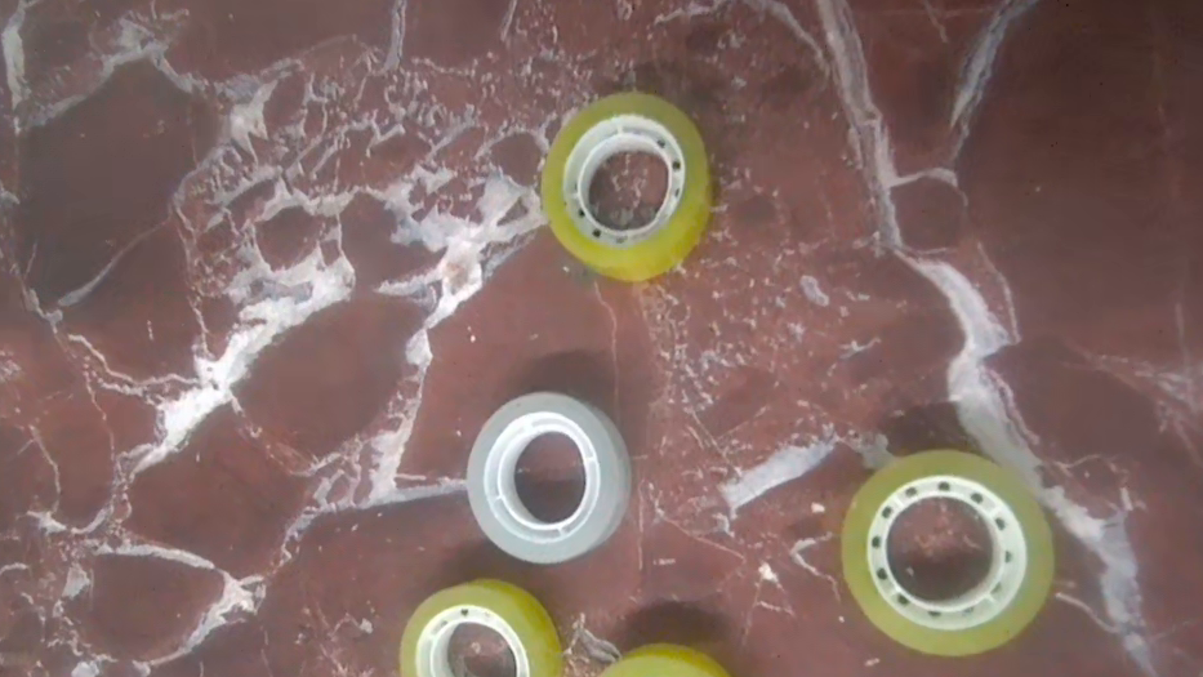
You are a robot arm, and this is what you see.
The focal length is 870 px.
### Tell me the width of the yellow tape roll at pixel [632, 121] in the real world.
2.0 inches

